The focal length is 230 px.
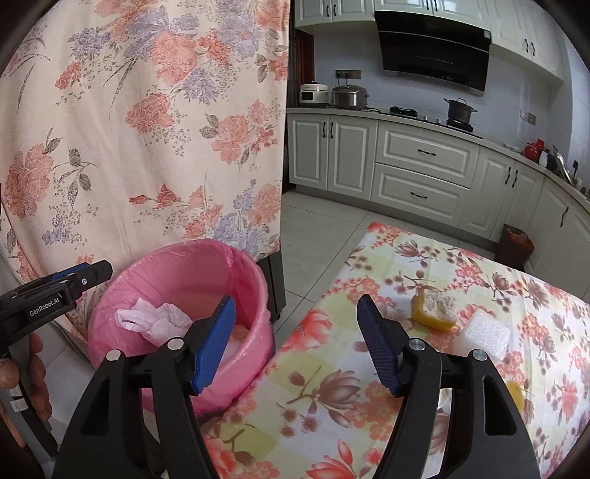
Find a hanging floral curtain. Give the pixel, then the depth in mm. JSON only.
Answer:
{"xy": [148, 129], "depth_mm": 275}

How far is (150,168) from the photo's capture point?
311 millimetres

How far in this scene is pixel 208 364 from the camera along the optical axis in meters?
0.074

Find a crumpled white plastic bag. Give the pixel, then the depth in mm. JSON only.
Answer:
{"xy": [155, 319], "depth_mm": 288}

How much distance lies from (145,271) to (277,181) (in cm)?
43.2

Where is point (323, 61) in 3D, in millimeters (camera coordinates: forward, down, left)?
(1680, -1777, -268)

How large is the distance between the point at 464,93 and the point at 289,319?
6.918 ft

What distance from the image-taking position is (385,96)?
1.573 metres

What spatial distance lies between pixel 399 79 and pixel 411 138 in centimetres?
73.0

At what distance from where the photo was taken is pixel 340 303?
313 mm

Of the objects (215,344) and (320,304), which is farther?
(320,304)

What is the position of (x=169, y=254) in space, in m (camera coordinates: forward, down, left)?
(0.309, 0.017, 0.194)

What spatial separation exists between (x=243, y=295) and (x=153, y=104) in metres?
0.340

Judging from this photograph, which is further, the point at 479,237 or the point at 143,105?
the point at 479,237

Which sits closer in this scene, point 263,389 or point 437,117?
point 263,389

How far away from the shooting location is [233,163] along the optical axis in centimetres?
47.5

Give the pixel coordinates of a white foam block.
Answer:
(483, 334)

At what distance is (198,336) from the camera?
3.13 inches

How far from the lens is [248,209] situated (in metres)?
0.567

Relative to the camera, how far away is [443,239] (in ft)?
4.684
